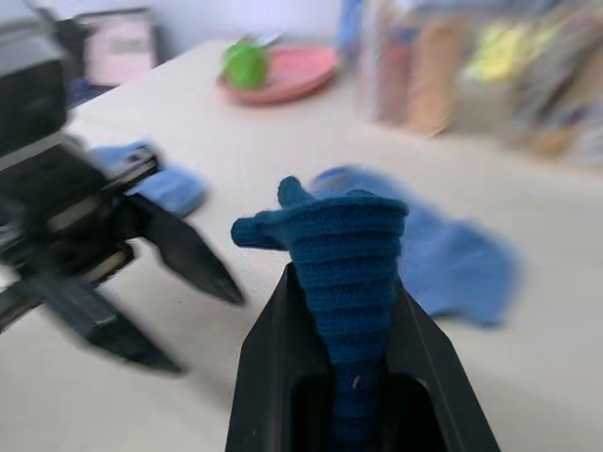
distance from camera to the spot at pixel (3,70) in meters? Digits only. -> 0.108
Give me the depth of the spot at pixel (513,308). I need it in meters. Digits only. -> 0.247
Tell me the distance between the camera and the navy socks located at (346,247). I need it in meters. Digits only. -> 0.062
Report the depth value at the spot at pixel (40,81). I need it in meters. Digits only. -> 0.118
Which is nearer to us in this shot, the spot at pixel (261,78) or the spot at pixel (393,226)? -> spot at pixel (393,226)
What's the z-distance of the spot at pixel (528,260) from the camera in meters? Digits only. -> 0.276
